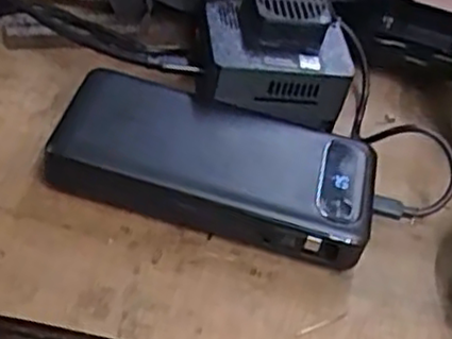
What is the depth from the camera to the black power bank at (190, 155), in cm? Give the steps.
Edge pixels: (52, 131), (372, 221)
Physical span parallel to the image plane ≈ 16.5 cm
Apparent span = √((372 − 52)² + (221 − 131)²) = 332 px
Focal length ≈ 750 px
Depth = focal length × physical span / apparent span = 750 × 16.5 / 332 = 37.3 cm
